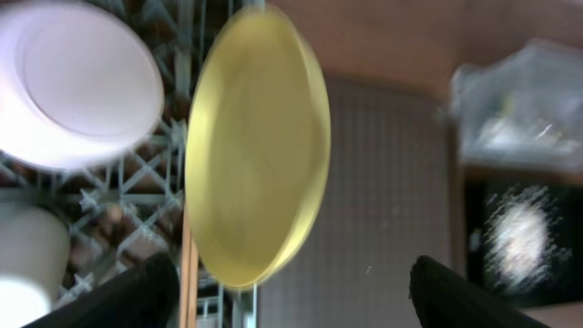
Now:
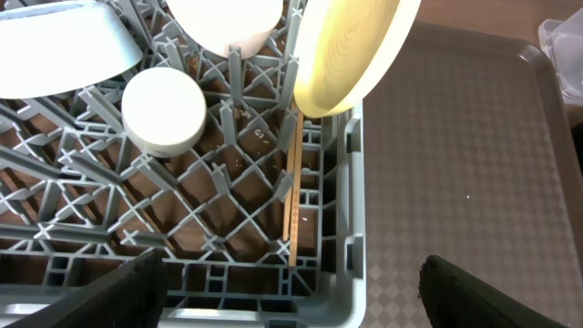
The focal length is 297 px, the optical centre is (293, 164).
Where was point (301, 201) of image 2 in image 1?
[200, 310]
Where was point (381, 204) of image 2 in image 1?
[285, 294]
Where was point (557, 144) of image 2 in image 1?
[450, 203]
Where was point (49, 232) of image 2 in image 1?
out of view
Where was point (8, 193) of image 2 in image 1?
out of view
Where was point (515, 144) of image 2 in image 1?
[415, 209]
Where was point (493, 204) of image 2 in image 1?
[389, 273]
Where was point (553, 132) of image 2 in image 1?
[449, 192]
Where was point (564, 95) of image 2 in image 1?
[463, 151]
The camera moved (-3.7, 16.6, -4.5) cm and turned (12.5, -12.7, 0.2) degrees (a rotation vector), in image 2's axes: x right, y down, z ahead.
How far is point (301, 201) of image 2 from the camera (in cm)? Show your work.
In image 1: (200, 310)
Lens distortion: small
Corrected for the turn = (200, 310) rotated by (-12.5, 12.7, -0.2) degrees = (261, 392)
Parallax in y = 392 - 201 = 191 px
Pixels from centre = 392 - 164 = 228 px
Depth = (focal length * move down - pixels from centre * move ahead) / parallax = (297 * 16.6 - 228 * (-4.5)) / 191 = (4930.2 - (-1026)) / 191 = 5956.2 / 191 = 31.2 cm
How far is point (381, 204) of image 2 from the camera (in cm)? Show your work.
In image 1: (285, 294)
Lens distortion: small
Corrected for the turn = (285, 294) rotated by (-12.5, 12.7, -0.2) degrees = (356, 385)
Parallax in y = 385 - 204 = 181 px
Pixels from centre = 385 - 164 = 221 px
Depth = (focal length * move down - pixels from centre * move ahead) / parallax = (297 * 16.6 - 221 * (-4.5)) / 181 = (4930.2 - (-994.5)) / 181 = 5924.7 / 181 = 32.7 cm
